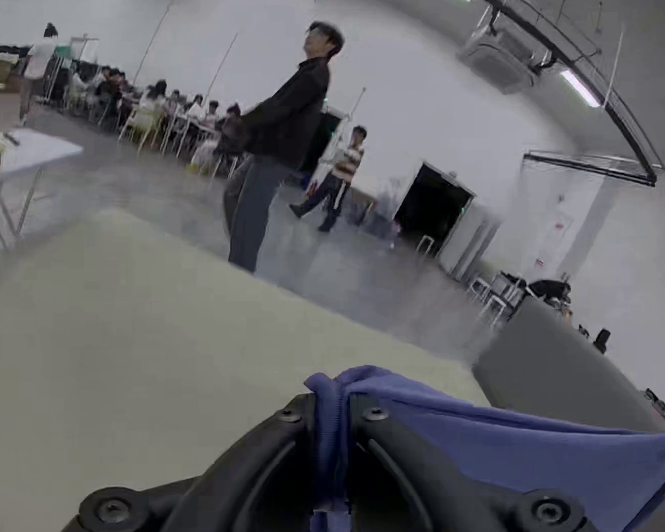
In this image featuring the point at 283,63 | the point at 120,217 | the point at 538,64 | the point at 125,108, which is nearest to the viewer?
the point at 120,217

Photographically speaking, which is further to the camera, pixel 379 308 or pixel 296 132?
pixel 379 308

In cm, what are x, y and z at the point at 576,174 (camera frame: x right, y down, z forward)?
(690.3, -259.5, 602.0)

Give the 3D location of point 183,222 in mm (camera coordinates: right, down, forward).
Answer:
(-1426, -419, 2508)

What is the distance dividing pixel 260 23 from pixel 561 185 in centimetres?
900.9

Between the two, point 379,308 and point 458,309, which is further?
point 458,309

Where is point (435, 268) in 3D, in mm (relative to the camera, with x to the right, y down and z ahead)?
(2410, 62, 6514)

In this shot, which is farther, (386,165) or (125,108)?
(386,165)

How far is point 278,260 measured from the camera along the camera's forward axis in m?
2.878

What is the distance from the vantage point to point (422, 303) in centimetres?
391.8

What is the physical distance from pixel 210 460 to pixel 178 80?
8066mm

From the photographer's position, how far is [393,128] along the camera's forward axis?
6137 millimetres

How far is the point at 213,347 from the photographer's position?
2.447ft

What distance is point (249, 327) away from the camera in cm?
90.7

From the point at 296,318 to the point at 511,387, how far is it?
0.992m

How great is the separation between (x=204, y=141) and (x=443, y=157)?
5276 millimetres

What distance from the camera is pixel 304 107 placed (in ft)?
4.818

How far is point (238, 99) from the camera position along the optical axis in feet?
19.365

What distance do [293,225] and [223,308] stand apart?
338.1 centimetres

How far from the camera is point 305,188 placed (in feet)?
22.869

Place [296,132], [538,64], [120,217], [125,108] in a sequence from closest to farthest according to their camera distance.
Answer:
1. [120,217]
2. [296,132]
3. [538,64]
4. [125,108]

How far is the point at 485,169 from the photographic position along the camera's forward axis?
6.383 m

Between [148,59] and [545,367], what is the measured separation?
9.301 meters
